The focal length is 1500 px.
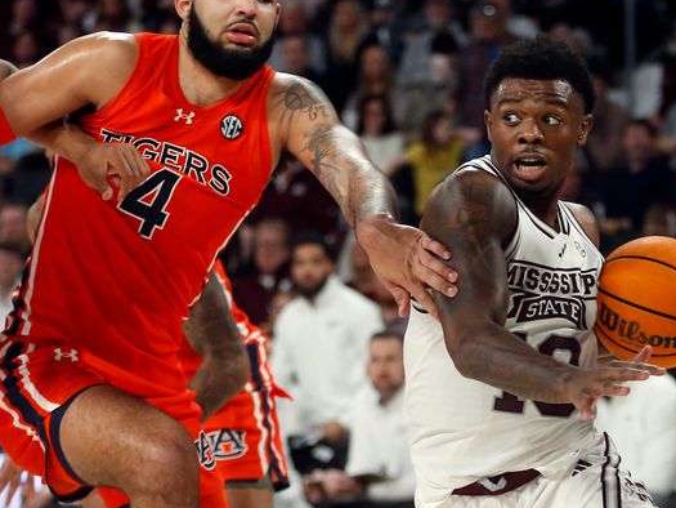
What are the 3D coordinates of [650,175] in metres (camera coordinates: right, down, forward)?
(2.08, -0.52, 9.95)

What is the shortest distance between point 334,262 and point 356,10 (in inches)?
146

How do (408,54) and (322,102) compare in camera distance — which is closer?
(322,102)

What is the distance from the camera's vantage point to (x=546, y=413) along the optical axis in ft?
13.9

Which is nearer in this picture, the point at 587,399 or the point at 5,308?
the point at 587,399

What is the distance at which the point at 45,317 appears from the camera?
4580mm

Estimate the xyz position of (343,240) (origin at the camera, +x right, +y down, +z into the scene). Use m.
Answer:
(0.04, -0.09, 10.53)

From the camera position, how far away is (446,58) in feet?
38.0

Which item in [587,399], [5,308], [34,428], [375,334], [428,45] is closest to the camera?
[587,399]

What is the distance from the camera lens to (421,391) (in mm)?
4369

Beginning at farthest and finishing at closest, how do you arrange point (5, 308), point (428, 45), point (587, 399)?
point (428, 45) → point (5, 308) → point (587, 399)

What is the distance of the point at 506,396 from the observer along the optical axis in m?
4.24

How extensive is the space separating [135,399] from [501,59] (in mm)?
1468

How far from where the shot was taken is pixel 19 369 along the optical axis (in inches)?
178

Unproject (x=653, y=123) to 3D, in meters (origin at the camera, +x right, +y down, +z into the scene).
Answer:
(2.26, -0.94, 10.76)

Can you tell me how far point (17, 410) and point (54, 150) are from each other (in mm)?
798

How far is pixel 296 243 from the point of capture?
29.6ft

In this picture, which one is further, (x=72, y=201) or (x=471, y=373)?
(x=72, y=201)

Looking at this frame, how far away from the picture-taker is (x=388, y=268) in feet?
13.0

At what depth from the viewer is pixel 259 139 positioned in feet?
14.9

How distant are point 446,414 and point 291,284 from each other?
539 cm

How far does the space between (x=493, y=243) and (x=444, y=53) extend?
778cm

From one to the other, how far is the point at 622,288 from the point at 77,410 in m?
1.60
